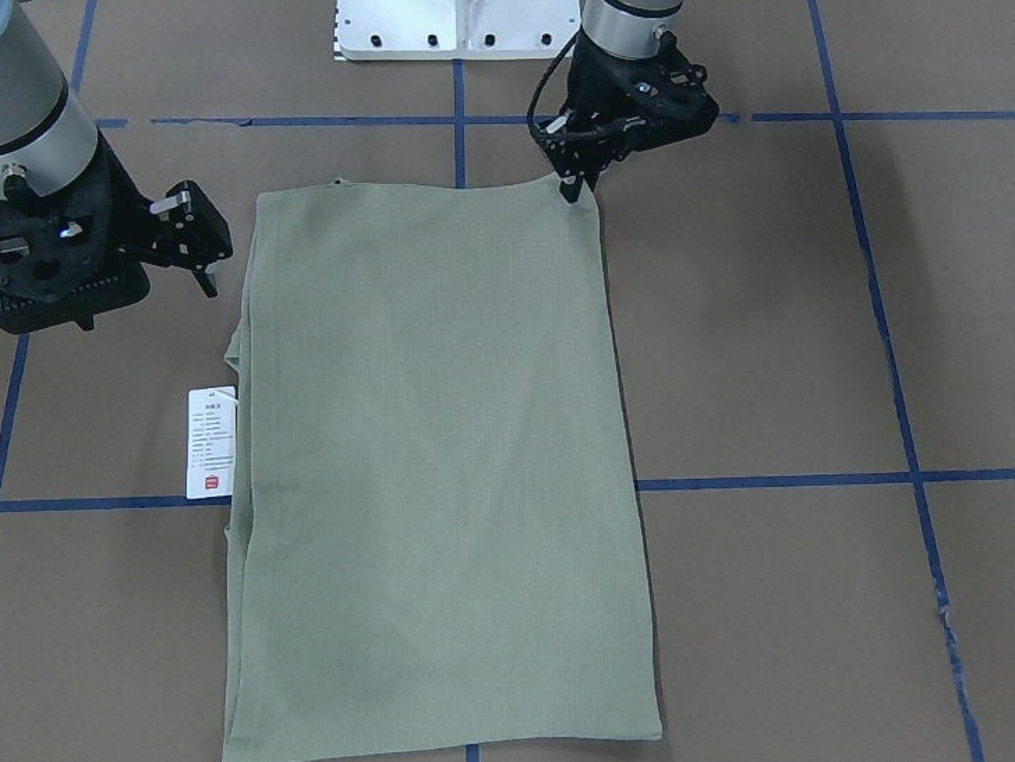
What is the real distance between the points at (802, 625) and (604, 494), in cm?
19.6
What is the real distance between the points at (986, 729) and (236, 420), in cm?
67.5
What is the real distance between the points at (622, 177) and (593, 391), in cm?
24.8
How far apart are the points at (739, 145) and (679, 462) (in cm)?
36.2
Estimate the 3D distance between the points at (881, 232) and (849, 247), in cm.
3.8
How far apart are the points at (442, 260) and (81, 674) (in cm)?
46.6
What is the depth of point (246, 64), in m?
1.018
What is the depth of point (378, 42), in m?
1.017
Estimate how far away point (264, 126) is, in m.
0.978
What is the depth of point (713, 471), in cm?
85.2
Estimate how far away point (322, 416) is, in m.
0.849
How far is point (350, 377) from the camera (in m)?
0.869
